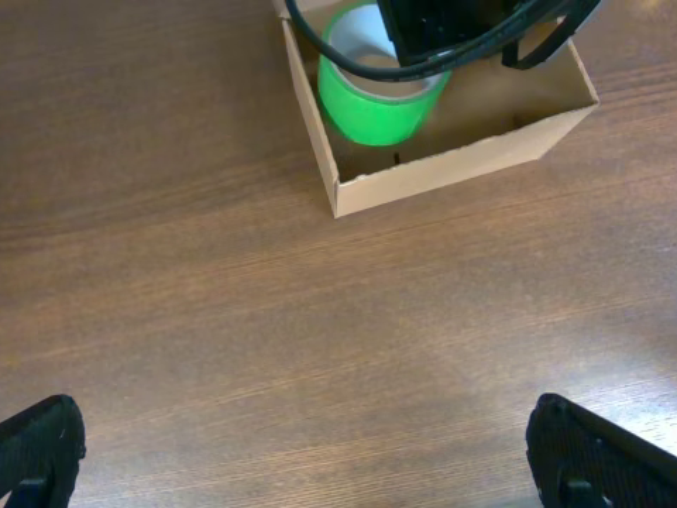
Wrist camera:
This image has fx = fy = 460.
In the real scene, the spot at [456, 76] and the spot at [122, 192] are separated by 33.5 centimeters, point to point.
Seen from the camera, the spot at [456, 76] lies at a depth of 44.0 centimeters.
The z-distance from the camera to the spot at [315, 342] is 39.5 centimeters.
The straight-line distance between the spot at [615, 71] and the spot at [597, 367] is 27.3 centimeters.
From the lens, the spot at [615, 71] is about 44.0 centimeters away.
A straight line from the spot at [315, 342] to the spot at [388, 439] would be 10.0 centimeters long.
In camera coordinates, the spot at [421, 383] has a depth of 38.9 centimeters.
